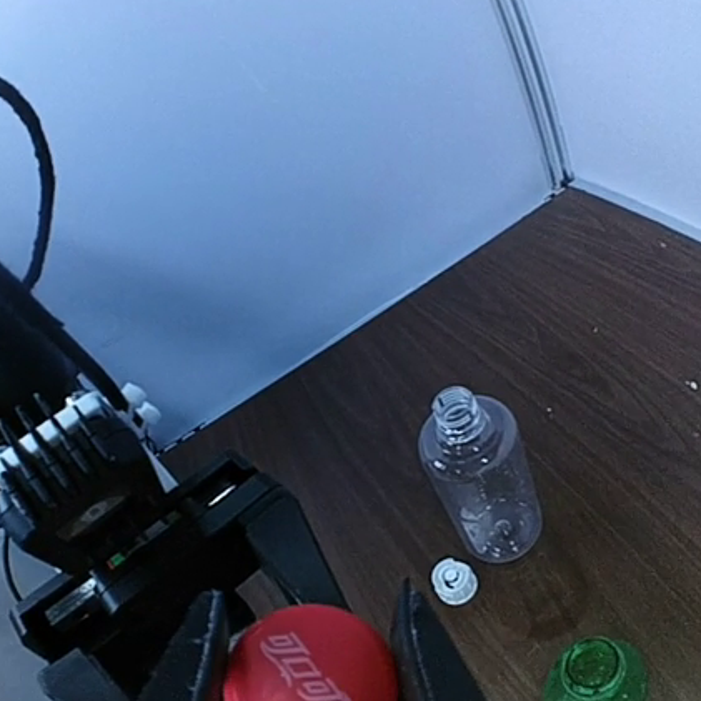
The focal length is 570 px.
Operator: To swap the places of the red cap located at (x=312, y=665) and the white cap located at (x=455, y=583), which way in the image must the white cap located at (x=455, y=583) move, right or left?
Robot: left
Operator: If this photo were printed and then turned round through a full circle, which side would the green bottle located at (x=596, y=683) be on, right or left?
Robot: right
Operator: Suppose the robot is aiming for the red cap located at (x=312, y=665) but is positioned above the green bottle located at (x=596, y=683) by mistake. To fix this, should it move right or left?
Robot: left
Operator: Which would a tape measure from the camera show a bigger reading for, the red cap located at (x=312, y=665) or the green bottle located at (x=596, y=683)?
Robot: the green bottle
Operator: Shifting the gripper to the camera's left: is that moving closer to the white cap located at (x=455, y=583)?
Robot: no
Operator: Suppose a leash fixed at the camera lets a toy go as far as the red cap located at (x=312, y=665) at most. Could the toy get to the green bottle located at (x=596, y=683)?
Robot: no
